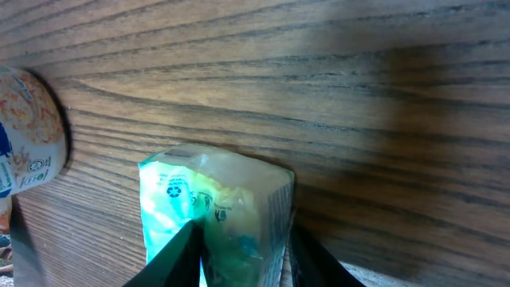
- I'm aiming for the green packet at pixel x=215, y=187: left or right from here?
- Left
